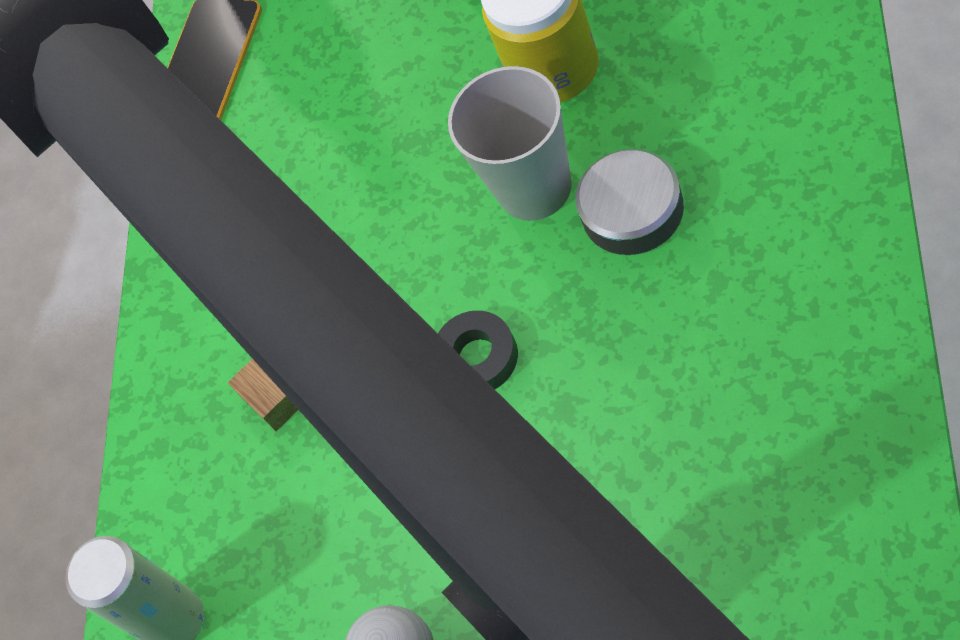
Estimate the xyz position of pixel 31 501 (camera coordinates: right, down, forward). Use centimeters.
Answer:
(-63.6, 25.8, 220.7)

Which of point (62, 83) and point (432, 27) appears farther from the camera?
point (432, 27)

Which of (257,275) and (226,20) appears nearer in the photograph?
(257,275)

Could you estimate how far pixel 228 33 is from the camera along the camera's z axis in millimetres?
1474

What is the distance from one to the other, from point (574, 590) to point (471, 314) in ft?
2.642

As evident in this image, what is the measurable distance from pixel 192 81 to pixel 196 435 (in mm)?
360

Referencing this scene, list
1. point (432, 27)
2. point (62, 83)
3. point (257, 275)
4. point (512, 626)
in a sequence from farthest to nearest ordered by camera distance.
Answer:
point (432, 27) > point (512, 626) > point (62, 83) > point (257, 275)

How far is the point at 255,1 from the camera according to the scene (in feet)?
4.867

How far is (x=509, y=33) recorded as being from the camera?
50.09 inches

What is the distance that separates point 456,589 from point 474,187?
43.0 cm

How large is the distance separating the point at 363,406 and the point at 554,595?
8.6cm

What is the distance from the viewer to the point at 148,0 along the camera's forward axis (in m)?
2.583

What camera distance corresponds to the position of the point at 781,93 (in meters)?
1.302

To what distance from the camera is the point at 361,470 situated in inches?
33.13

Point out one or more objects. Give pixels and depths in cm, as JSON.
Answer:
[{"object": "phone", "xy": [214, 48], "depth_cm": 147.0}]

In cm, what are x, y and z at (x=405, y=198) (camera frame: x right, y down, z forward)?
(-6.5, -10.5, 134.9)

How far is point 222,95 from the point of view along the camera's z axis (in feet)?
4.729

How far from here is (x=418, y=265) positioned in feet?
4.317
